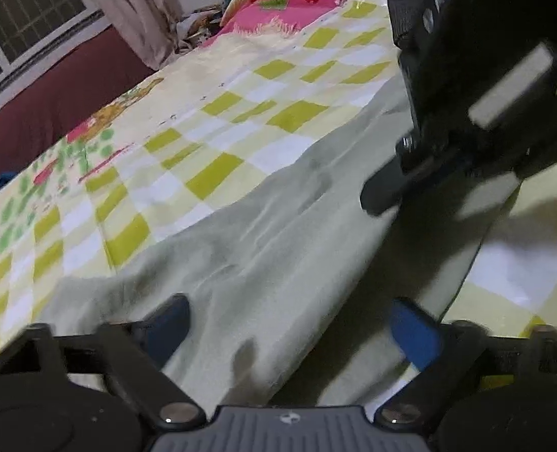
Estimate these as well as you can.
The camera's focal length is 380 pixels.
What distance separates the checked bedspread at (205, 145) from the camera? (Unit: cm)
About 43.2 cm
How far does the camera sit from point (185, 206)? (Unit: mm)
About 337 mm
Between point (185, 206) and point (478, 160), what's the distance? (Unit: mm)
About 262 mm
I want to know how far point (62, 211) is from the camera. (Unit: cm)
About 49.4 cm
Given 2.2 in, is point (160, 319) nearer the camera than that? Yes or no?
No
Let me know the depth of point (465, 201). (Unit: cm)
About 18.7 cm
